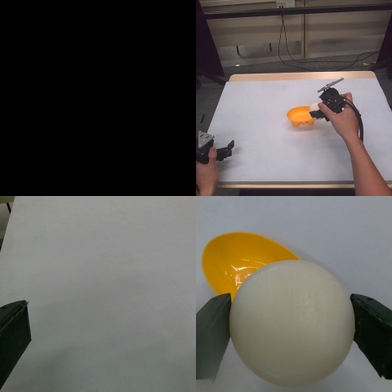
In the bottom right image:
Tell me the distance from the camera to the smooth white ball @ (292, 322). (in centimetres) 7.5 cm.
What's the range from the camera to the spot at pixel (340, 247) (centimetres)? 23.4 cm.
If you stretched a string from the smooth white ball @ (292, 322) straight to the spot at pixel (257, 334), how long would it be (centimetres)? 1.6 cm.
